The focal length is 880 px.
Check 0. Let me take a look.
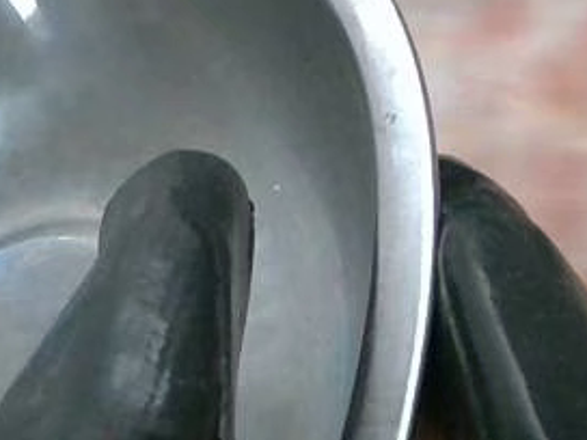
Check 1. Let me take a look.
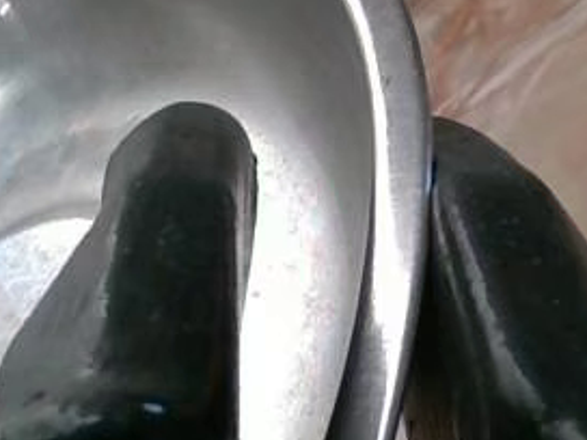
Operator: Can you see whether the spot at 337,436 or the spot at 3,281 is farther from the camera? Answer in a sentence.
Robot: When the spot at 337,436 and the spot at 3,281 are compared by camera distance, the farther is the spot at 3,281.
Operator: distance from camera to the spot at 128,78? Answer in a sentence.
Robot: The distance from the camera to the spot at 128,78 is 17.6 cm.
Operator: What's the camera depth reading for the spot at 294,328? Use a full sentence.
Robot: The distance between the camera and the spot at 294,328 comes out to 12.0 cm.
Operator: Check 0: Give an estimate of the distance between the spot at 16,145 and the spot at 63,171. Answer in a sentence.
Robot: A straight line from the spot at 16,145 to the spot at 63,171 would be 1.5 cm long.
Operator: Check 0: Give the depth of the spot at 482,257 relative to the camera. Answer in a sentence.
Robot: From the lens, the spot at 482,257 is about 7.1 cm away.
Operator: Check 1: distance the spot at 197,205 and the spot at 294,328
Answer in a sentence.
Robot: Between the spot at 197,205 and the spot at 294,328, the distance is 4.9 cm.
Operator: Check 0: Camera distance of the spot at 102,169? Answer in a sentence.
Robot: As far as I can tell, the spot at 102,169 is 17.4 cm from the camera.
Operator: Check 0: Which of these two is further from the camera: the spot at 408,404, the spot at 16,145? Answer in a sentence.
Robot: Of the spot at 408,404 and the spot at 16,145, the one with the larger depth is the spot at 16,145.
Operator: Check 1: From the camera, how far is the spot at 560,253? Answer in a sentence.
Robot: The spot at 560,253 appears at a camera distance of 6.9 cm.
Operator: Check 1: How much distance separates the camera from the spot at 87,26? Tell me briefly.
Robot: The spot at 87,26 is at a depth of 17.8 cm.
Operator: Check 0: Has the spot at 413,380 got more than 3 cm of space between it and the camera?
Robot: Yes
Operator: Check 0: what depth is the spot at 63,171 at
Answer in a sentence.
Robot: The camera is separated from the spot at 63,171 by 18.1 cm.
